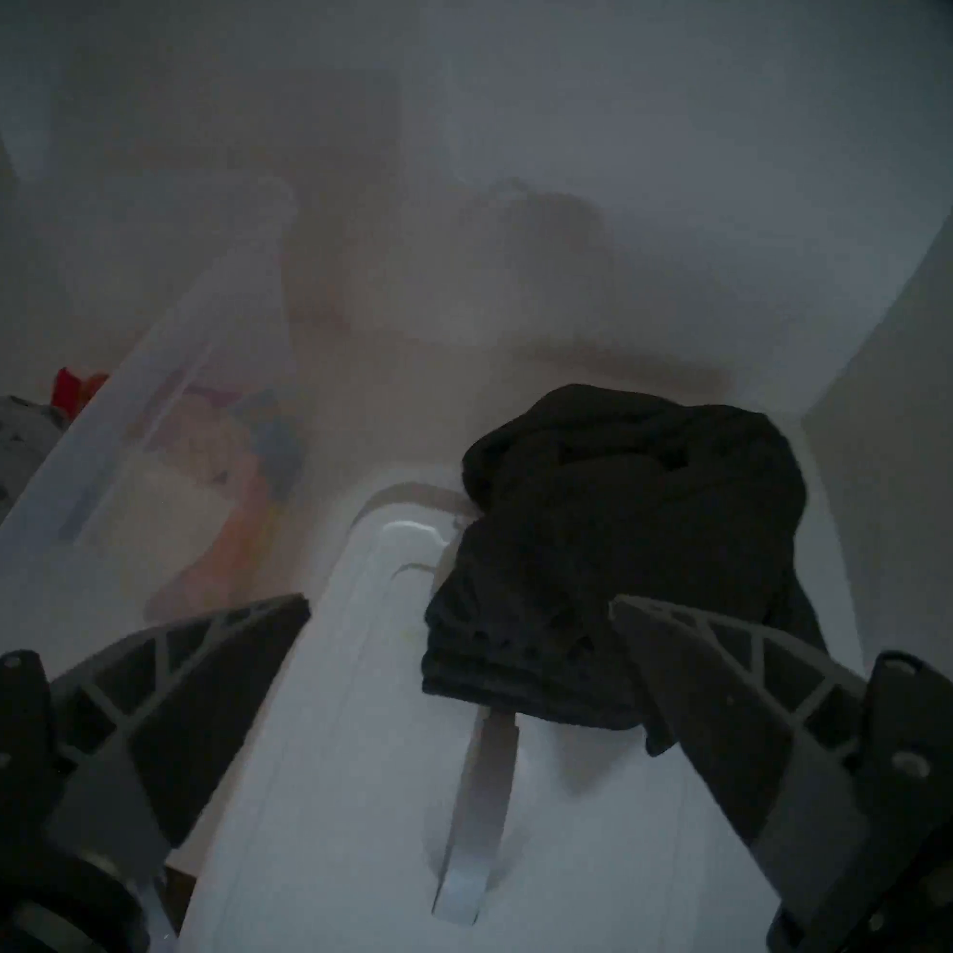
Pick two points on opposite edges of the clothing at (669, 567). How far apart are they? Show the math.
Real span ≈ 22.2 cm
Opposite edges: (463, 537), (800, 587)
Span in pixels = √((800 − 463)² + (587 − 537)²) = 341 px
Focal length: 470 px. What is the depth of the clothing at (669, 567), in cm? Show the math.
Distance = focal length × real span / span in pixels = 470 × 22.2 / 341 = 30.6 cm
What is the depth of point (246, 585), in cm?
34.4
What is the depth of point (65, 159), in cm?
40.0
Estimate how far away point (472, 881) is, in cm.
23.2
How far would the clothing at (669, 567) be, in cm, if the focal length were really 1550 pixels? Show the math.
Distance = focal length × real span / span in pixels = 1550 × 22.2 / 341 = 100.9 cm
